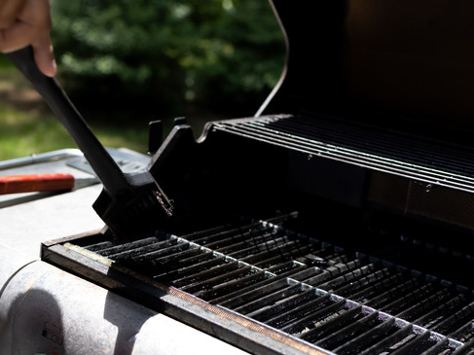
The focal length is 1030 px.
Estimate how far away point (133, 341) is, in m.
0.90
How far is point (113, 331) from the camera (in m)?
0.91
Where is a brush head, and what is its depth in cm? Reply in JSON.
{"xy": [134, 207], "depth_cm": 99.0}
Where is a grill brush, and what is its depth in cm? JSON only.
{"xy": [120, 188], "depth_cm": 96.4}
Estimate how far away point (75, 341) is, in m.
0.92
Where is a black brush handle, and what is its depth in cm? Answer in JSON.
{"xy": [71, 122], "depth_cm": 90.6}
